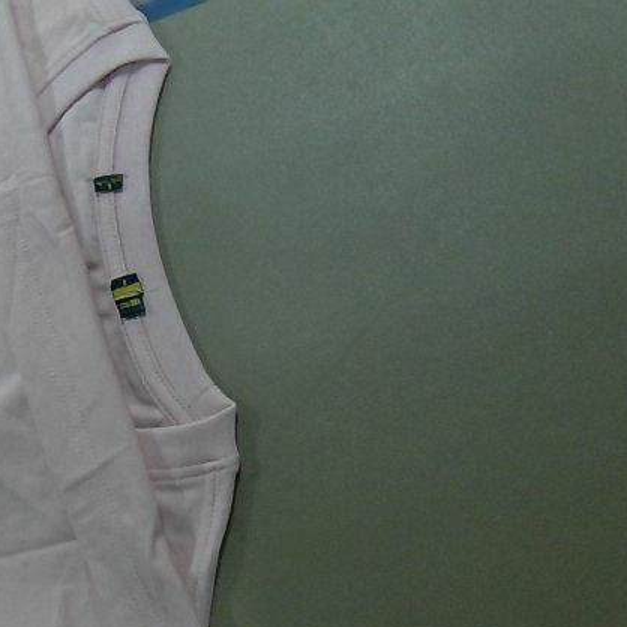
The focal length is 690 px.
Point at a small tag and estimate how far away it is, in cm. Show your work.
Location: (125, 288)
Edges: (122, 276), (136, 317)
Size in the image = sqrt((136 - 122)^2 + (317 - 276)^2) = 43 px
True size ≈ 1.8 cm
Distance from the camera = focal length * true size / size in the image = 690 * 1.8 / 43 = 28.9 cm
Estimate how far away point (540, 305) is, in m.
0.252
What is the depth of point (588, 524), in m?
0.239
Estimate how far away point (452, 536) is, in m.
0.247
